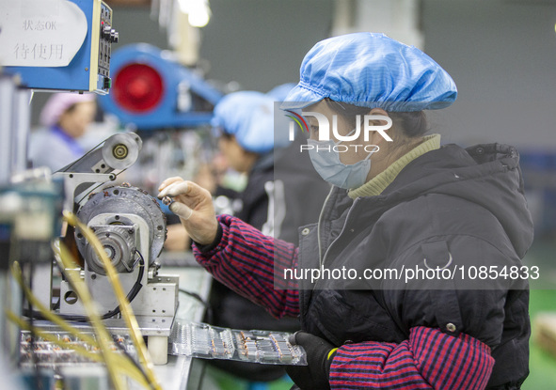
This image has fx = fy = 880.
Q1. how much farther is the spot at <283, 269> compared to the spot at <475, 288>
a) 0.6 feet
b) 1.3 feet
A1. b) 1.3 feet

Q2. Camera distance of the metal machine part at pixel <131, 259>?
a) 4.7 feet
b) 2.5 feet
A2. a) 4.7 feet

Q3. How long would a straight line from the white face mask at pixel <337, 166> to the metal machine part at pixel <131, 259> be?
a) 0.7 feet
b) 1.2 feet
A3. b) 1.2 feet

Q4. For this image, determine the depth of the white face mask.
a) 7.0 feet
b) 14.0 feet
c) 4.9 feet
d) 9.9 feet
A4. c) 4.9 feet

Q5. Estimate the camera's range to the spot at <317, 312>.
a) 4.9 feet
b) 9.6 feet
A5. a) 4.9 feet

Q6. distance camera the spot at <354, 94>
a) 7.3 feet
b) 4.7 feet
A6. b) 4.7 feet

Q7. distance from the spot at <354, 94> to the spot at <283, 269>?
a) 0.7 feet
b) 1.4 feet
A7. b) 1.4 feet

